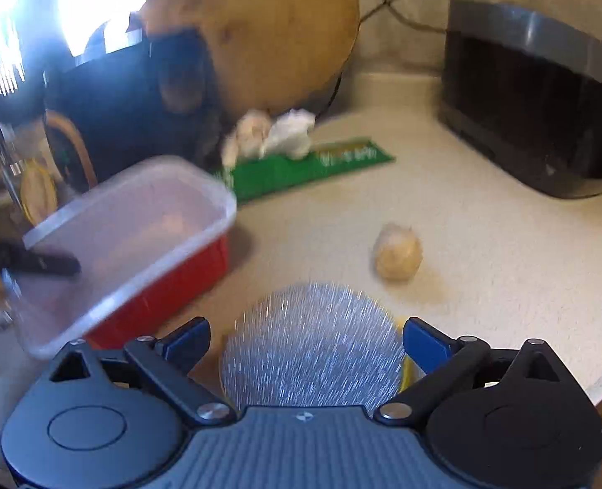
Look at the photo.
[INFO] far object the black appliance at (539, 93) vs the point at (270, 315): the black appliance at (539, 93)
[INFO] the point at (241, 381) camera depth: 16.4 cm
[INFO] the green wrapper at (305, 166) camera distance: 32.8 cm
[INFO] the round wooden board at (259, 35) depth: 37.4 cm
